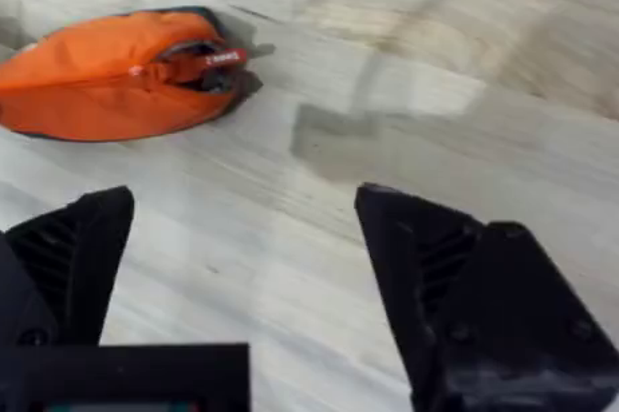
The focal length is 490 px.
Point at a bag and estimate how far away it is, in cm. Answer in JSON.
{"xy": [97, 90], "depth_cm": 31.2}
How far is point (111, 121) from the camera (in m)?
0.341
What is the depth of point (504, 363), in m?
0.100
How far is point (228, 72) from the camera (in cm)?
32.9
